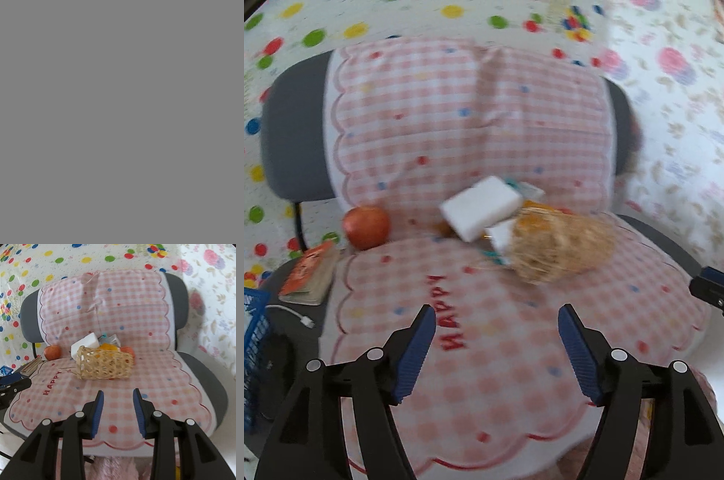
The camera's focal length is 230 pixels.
estimated depth of the white block at (480, 206) = 326 mm
pixel (598, 167) camera depth = 463 mm
closer one (pixel (537, 186), pixel (416, 194)) = Pixel (416, 194)
depth of pixel (382, 215) = 345 mm
the white block at (480, 206)–pixel (598, 167) distance = 327 mm
pixel (536, 113) depth (from camera) = 365 mm
real distance pixel (536, 113) to pixel (416, 194) = 259 mm
front-most of pixel (368, 205), pixel (332, 221) = Pixel (368, 205)
